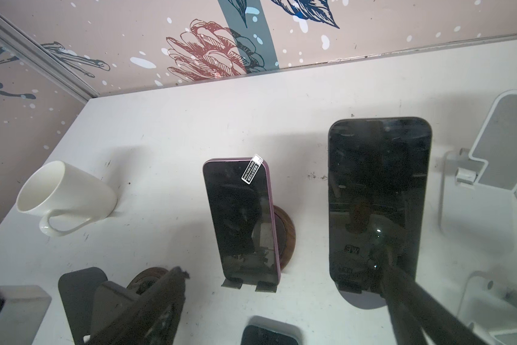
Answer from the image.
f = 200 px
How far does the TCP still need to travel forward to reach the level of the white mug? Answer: 19.7 cm.
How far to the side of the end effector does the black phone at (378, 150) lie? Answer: Right: 7.1 cm.
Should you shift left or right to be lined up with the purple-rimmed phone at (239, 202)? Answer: Left.
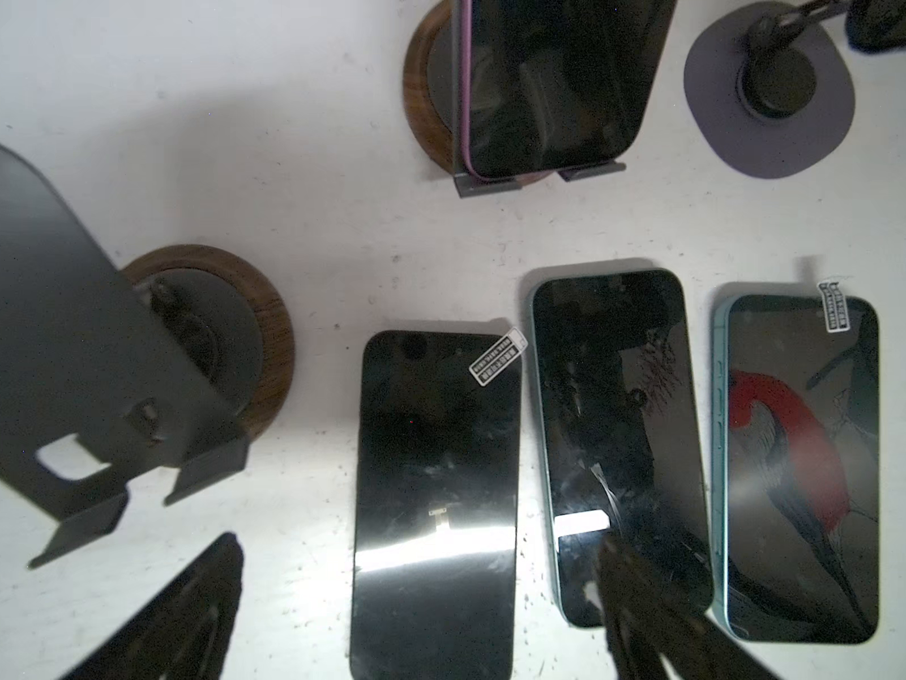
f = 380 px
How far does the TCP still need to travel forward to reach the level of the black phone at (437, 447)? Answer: 7.0 cm.
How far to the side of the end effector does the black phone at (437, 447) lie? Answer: Right: 1.2 cm.
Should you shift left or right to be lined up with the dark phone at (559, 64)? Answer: Right.
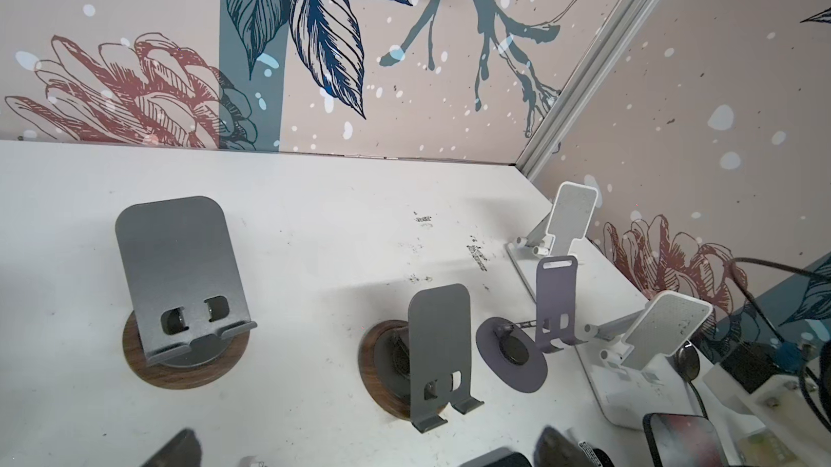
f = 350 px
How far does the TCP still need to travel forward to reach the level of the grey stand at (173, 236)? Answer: 16.0 cm.
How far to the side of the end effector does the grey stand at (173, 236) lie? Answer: Left: 13.1 cm.
